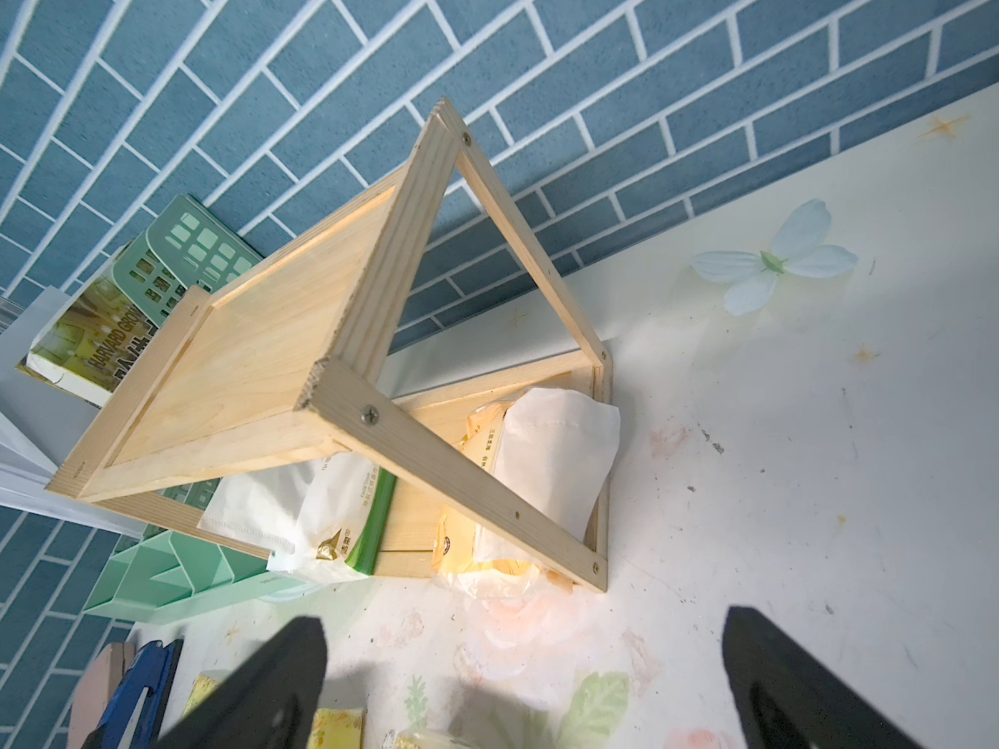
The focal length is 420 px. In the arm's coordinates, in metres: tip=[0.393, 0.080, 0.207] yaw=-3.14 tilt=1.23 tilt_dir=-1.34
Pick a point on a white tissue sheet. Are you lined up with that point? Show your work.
White tissue sheet: at (558, 445)
Spot straight below the gripper: (713, 710)
Error right in the picture ≈ -0.049 m
Error up in the picture ≈ 0.134 m
Picture right, in the arm's axes = (cos(yaw), sin(yaw)) = (cos(-3.14), sin(-3.14)) = (-1.000, -0.002)
Picture up, in the arm's axes = (-sin(yaw), cos(yaw)) = (0.002, -1.000)
Move = error right · picture right + error up · picture up = -0.049 · (-1.000, -0.002) + 0.134 · (0.002, -1.000) = (0.049, -0.134) m
Goal = tip + move = (0.393, 0.080) + (0.049, -0.134) = (0.442, -0.054) m
Length of the move = √(0.049² + (-0.134)²) = 0.143 m
Lined up (within 0.02 m)? 0.143 ≥ 0.02, so no
